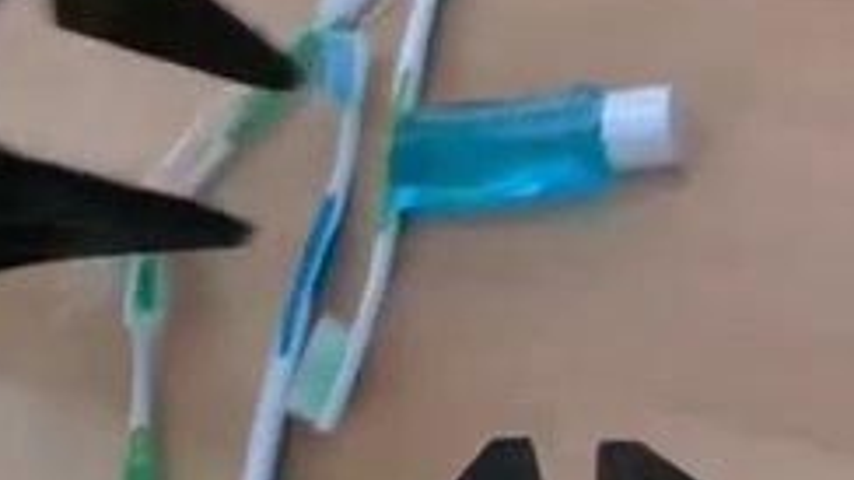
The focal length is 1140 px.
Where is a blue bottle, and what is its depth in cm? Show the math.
Pixel: (533, 148)
Edges: (525, 99), (538, 200)
Apparent size = sqrt((538 - 525)^2 + (200 - 99)^2) = 102 px
Physical size: about 3.1 cm
Depth = focal length * physical size / apparent size = 1140 * 3.1 / 102 = 34.6 cm
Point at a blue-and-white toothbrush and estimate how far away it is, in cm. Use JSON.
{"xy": [341, 78], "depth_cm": 40.3}
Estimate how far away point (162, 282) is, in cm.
39.5
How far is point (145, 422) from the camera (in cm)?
36.2
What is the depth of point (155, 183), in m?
0.418
